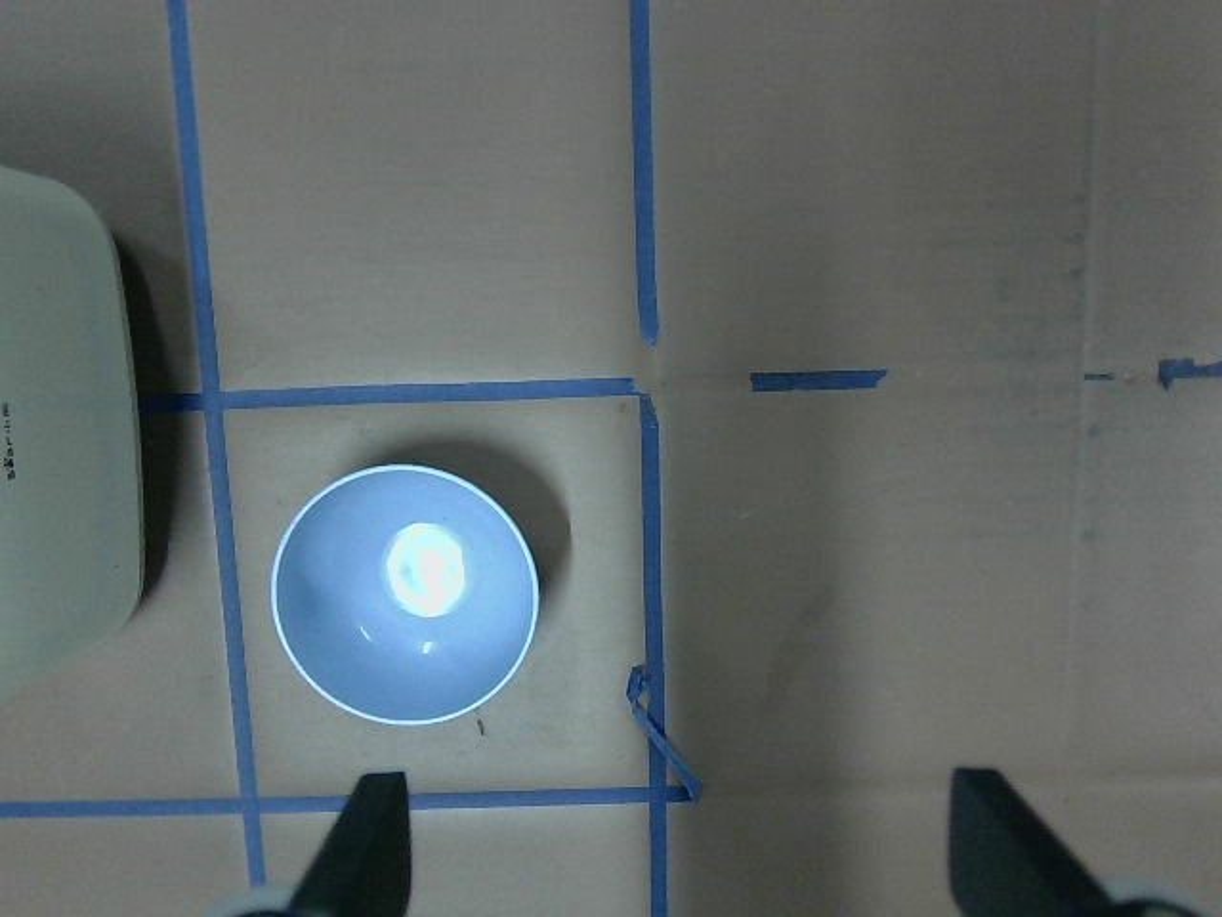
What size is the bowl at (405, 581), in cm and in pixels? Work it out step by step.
Real size ≈ 13.6 cm
Opposite edges: (310, 501), (499, 690)
Size in the image = √((499 − 310)² + (690 − 501)²) = 267 px
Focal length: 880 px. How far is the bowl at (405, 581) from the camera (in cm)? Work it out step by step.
Depth = focal length × real size ÷ size in the image = 880 × 13.6 ÷ 267 = 44.8 cm
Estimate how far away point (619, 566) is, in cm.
49.9
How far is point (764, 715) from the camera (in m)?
0.510
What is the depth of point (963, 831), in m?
0.139
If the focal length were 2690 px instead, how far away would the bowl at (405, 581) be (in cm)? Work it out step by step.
Depth = focal length × real size ÷ size in the image = 2690 × 13.6 ÷ 267 = 137.0 cm
